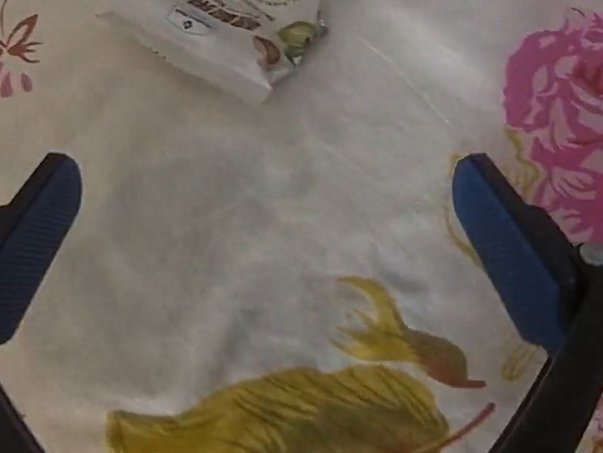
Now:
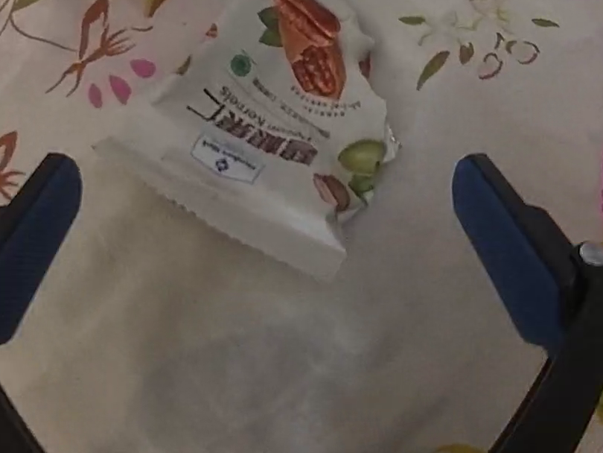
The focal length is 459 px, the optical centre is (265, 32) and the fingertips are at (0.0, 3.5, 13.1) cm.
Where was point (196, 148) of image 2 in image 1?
[171, 14]
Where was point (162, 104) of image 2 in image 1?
out of view
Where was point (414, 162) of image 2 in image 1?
[339, 44]
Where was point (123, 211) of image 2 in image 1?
[114, 66]
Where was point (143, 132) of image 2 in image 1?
[133, 7]
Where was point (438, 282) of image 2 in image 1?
[347, 135]
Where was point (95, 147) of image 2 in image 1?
[98, 16]
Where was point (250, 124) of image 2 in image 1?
[213, 5]
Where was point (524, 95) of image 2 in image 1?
[440, 7]
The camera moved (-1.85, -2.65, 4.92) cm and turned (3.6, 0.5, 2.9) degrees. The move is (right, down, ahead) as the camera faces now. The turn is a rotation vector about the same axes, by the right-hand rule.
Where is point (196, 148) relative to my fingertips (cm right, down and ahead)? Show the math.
Same point in image 1: (171, 14)
Lens distortion: small
Without the rotation = (171, 14) rotated by (-3.6, -0.5, -2.9) degrees = (167, 48)
Disparity in y = 48 - 148 = -100 px
Pixels from centre = 48 - 32 = 16 px
Depth = (focal length * move down - pixels from centre * move ahead) / disparity = (459 * (-2.65) - 16 * 4.92) / (-100) = (-1216.35 - 78.72) / (-100) = -1295.07 / (-100) = 13.0 cm
Right of the camera = (x - centre x) * depth / focal length = (196 - 265) * 13.0 / 459 = -2.0 cm
Down from the camera = (y - centre y) * depth / focal length = (148 - 32) * 13.0 / 459 = 3.3 cm
Offset = (right, down, depth) - fingertips = (-2.0, 3.3, 13.0) - (0.0, 3.5, 13.1) = (-2.0, -0.2, -0.1) cm
Between the fingers? yes
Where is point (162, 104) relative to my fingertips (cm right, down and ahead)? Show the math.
Same point in image 1: out of view, so can't triangulate
Depth ~ 13.3 cm
Right of the camera ~ -3.1 cm
Down from the camera ~ 2.2 cm
Offset = (right, down, depth) - fingertips = (-3.1, 2.2, 13.3) - (0.0, 3.5, 13.1) = (-3.1, -1.3, 0.2) cm
Between the fingers? maybe
